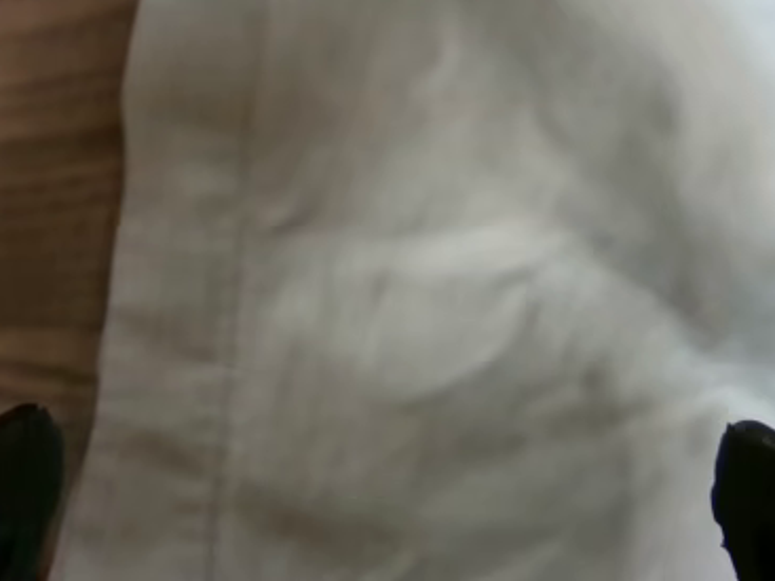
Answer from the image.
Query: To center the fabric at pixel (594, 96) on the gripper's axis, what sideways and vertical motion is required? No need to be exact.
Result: right by 2in, up by 1in
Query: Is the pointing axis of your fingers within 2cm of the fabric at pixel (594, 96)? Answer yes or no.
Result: no
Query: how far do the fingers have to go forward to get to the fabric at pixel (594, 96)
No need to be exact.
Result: 3in
